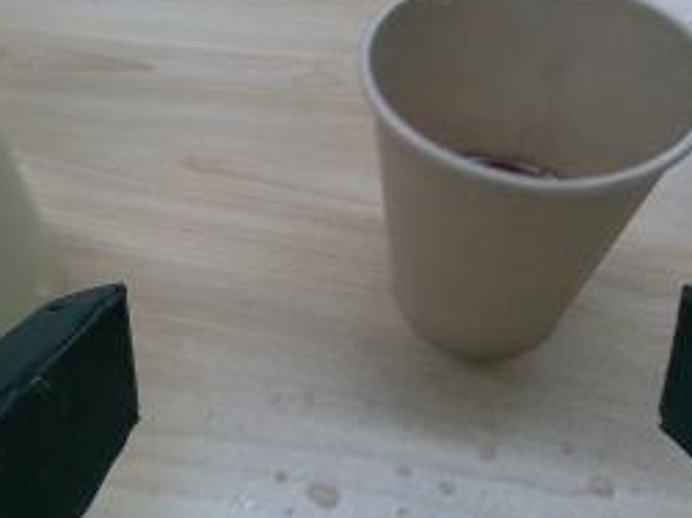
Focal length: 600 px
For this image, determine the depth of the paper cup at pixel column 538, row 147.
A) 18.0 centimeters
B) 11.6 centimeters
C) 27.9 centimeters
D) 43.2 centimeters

A) 18.0 centimeters

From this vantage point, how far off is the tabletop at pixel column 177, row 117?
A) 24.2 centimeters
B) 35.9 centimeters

A) 24.2 centimeters

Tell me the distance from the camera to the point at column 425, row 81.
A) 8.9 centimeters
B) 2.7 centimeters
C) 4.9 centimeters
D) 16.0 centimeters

D) 16.0 centimeters

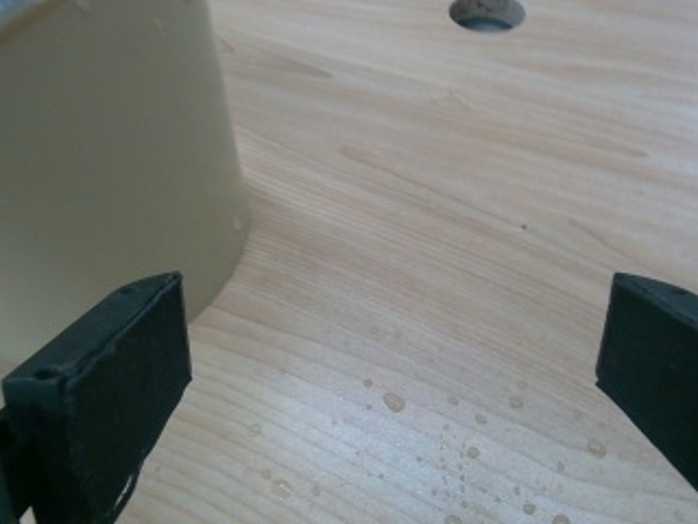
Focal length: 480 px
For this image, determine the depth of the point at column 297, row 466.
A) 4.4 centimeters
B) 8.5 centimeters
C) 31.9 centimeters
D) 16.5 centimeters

D) 16.5 centimeters

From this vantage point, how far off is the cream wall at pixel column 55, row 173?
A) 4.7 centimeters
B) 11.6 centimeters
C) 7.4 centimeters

B) 11.6 centimeters

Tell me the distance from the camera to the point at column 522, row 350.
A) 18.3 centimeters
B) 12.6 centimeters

A) 18.3 centimeters

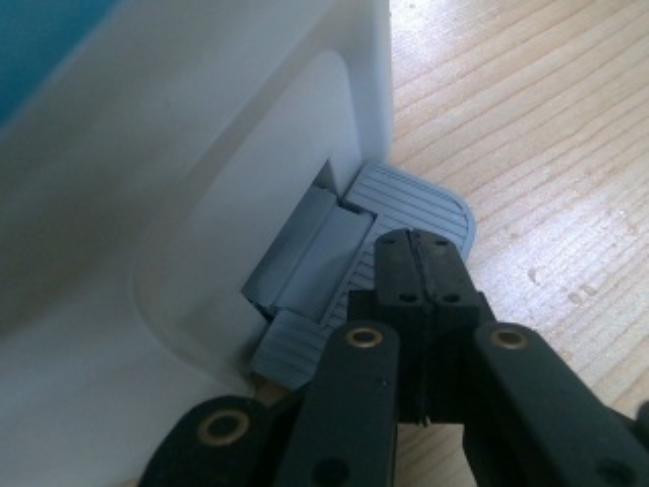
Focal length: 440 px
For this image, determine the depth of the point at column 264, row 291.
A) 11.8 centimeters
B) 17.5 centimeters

A) 11.8 centimeters

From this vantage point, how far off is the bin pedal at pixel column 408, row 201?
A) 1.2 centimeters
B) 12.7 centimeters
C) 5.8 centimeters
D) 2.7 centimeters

B) 12.7 centimeters

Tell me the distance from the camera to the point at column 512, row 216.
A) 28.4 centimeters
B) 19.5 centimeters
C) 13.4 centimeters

C) 13.4 centimeters

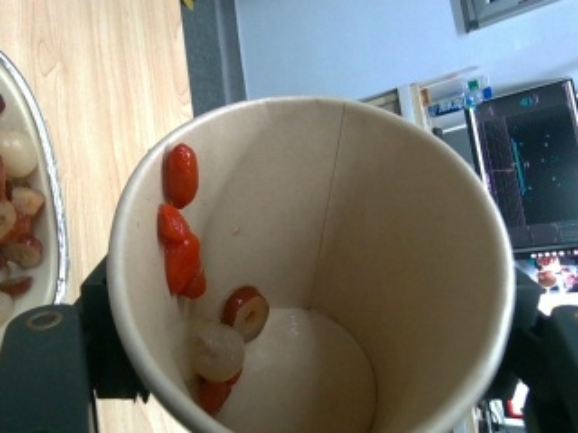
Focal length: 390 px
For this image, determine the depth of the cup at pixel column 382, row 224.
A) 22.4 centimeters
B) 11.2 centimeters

B) 11.2 centimeters

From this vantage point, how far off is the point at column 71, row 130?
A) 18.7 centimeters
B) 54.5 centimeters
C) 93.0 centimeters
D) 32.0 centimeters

D) 32.0 centimeters

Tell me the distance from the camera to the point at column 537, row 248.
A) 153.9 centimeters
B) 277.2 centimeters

A) 153.9 centimeters

